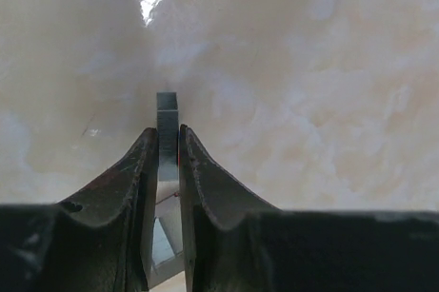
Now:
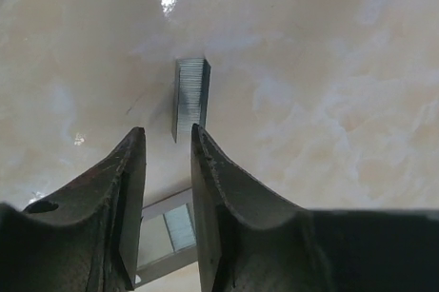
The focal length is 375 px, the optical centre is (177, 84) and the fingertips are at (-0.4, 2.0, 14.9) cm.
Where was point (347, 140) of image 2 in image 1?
[318, 135]
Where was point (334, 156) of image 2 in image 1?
[307, 153]
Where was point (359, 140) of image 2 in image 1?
[331, 134]
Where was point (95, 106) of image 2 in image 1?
[49, 130]
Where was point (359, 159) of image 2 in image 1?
[334, 153]
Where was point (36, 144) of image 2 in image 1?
out of view
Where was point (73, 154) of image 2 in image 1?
[34, 181]
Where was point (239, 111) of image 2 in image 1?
[201, 119]
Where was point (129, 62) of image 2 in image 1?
[78, 82]
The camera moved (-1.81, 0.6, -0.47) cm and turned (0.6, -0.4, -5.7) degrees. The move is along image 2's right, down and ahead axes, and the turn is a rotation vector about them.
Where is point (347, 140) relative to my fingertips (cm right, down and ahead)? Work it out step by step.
Match in image 1: (318, 135)
Lens distortion: small
Without the rotation = (318, 135) rotated by (-0.6, 0.4, 5.7) degrees = (315, 153)
Disparity in x = 315 - 347 = -32 px
Pixels from centre = 315 - 177 = 138 px
Depth = (focal length · move right - pixels from centre · move ahead) / disparity = (375 · (-1.81) - 138 · (-0.47)) / (-32) = (-678.75 - (-64.86)) / (-32) = -613.89 / (-32) = 19.2 cm
Right of the camera = (x - centre x) · depth / focal length = (347 - 177) · 19.2 / 375 = 8.7 cm
Down from the camera = (y - centre y) · depth / focal length = (140 - 84) · 19.2 / 375 = 2.9 cm
Offset = (right, down, depth) - fingertips = (8.7, 2.9, 19.2) - (-0.4, 2.0, 14.9) = (9.1, 0.9, 4.3) cm
Is that point where the fingertips would close? no
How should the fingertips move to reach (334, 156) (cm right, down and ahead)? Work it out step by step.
Match in image 1: (307, 153)
Lens distortion: small
Without the rotation = (307, 153) rotated by (-0.6, 0.4, 5.7) degrees = (302, 170)
Disparity in x = 302 - 334 = -32 px
Pixels from centre = 302 - 177 = 125 px
Depth = (focal length · move right - pixels from centre · move ahead) / disparity = (375 · (-1.81) - 125 · (-0.47)) / (-32) = (-678.75 - (-58.75)) / (-32) = -620 / (-32) = 19.4 cm
Right of the camera = (x - centre x) · depth / focal length = (334 - 177) · 19.4 / 375 = 8.1 cm
Down from the camera = (y - centre y) · depth / focal length = (156 - 84) · 19.4 / 375 = 3.7 cm
Offset = (right, down, depth) - fingertips = (8.1, 3.7, 19.4) - (-0.4, 2.0, 14.9) = (8.5, 1.7, 4.5) cm
Is that point where the fingertips would close? no
